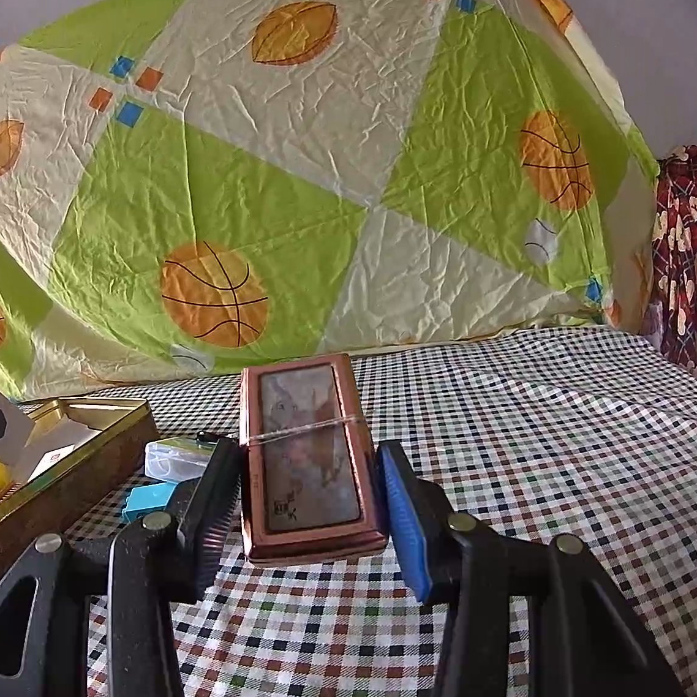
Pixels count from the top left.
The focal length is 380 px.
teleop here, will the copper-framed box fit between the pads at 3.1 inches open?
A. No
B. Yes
B. Yes

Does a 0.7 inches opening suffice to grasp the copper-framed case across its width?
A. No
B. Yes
A. No

